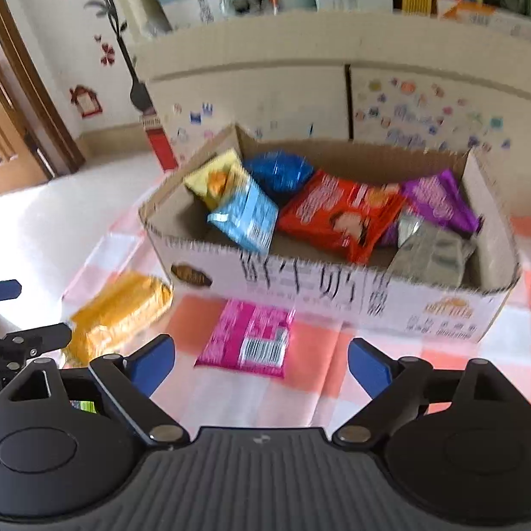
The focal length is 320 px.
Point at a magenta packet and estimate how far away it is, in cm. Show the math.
Pixel: (250, 336)
Edges: (213, 332), (288, 344)
Size in the image = sqrt((288 - 213)**2 + (344 - 332)**2) = 76 px
Actual size ~ 6.1 cm
Depth = focal length * actual size / size in the image = 320 * 6.1 / 76 = 25.7 cm
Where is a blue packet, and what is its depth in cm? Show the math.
Pixel: (245, 215)
Edges: (224, 194), (272, 232)
Size in the image = sqrt((272 - 224)**2 + (232 - 194)**2) = 61 px
Actual size ~ 5.6 cm
Depth = focal length * actual size / size in the image = 320 * 5.6 / 61 = 29.4 cm
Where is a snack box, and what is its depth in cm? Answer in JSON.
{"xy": [300, 277], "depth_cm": 21.8}
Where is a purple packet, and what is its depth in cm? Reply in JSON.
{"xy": [435, 197], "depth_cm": 26.6}
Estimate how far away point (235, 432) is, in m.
0.058
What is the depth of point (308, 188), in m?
0.309
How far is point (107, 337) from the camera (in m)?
0.237
